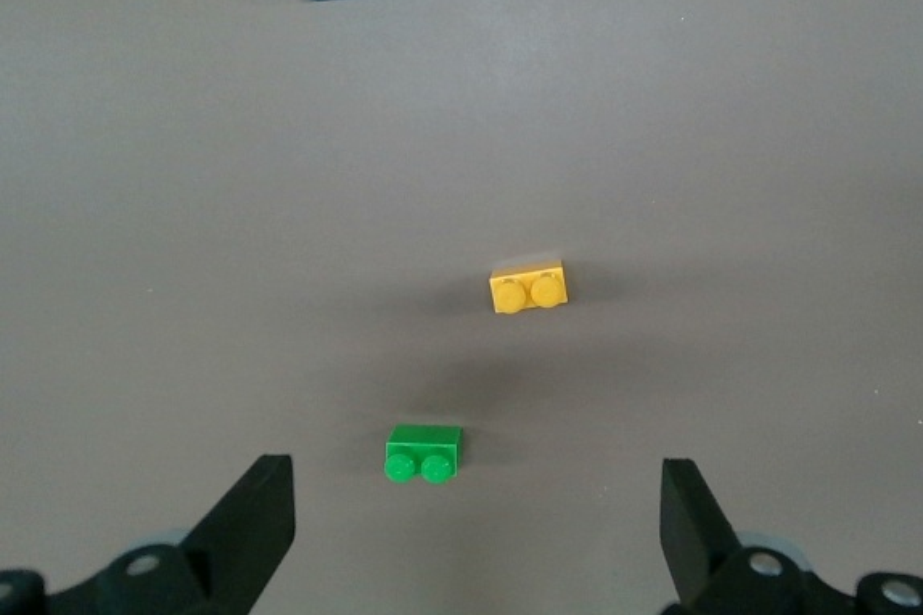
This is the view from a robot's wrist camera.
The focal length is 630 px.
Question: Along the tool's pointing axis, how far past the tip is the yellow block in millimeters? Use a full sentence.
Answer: The approach-axis offset between the TCP and the yellow block is 348 mm.

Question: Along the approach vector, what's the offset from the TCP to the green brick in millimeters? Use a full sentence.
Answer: Along the gripper's pointing direction, the green brick lies ahead of the fingertips by 370 mm.

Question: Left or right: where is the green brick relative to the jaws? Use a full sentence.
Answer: To center on the green brick, the arm must translate left.

